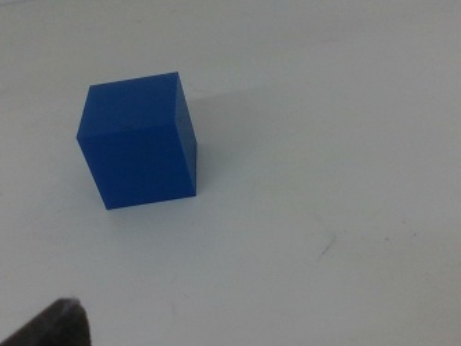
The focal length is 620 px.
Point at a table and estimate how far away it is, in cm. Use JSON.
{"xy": [383, 135], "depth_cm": 36.1}
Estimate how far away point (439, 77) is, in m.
0.398
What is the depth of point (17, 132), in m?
0.426
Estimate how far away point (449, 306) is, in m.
0.262
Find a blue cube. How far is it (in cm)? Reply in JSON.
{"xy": [136, 140], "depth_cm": 31.6}
